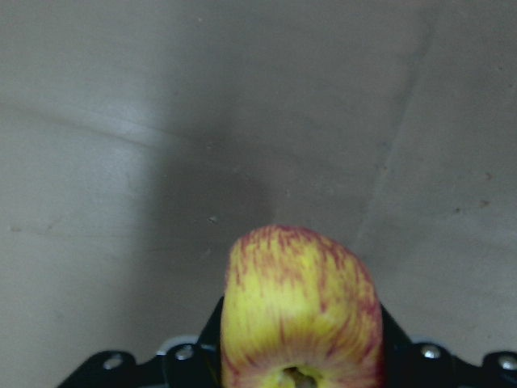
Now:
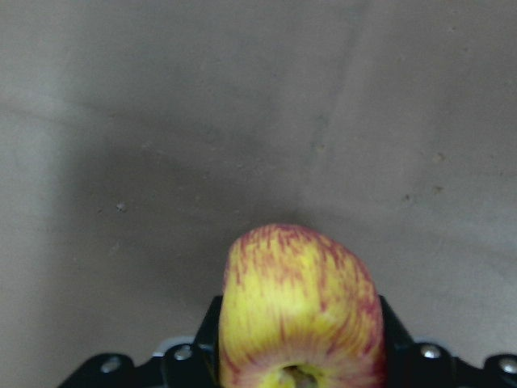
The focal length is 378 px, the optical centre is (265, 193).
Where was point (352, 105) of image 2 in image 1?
[411, 133]
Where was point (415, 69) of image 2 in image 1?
[466, 102]
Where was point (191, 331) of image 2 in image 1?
hidden
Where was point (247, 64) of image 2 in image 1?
[323, 101]
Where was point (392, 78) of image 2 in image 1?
[446, 110]
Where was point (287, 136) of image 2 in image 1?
[355, 160]
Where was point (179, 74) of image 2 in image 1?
[266, 110]
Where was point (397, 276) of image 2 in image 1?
[447, 277]
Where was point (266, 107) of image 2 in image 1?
[337, 136]
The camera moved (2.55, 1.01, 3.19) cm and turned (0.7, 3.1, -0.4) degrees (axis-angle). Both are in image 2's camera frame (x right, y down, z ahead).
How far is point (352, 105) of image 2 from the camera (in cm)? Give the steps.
In image 1: (411, 133)
Lens distortion: small
With the camera's turn undone = (411, 133) rotated by (-0.7, -3.1, 0.4) degrees = (388, 140)
Parallax in x = 388 − 352 = 36 px
Pixels from centre = 388 − 265 = 123 px
Depth = (focal length × move right − pixels from centre × move ahead) / parallax = (378 × 2.55 − 123 × 3.19) / 36 = (963.9 − 392.37) / 36 = 571.53 / 36 = 15.9 cm
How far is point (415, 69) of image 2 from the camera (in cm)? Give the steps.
In image 1: (466, 102)
Lens distortion: small
With the camera's turn undone = (466, 102) rotated by (-0.7, -3.1, 0.4) degrees = (441, 111)
Parallax in y = 111 − 69 = 42 px
Pixels from centre = 111 − 193 = -82 px
Depth = (focal length × move down − pixels from centre × move ahead) / parallax = (378 × 1.01 − (-82) × 3.19) / 42 = (381.78 − (-261.58)) / 42 = 643.36 / 42 = 15.3 cm
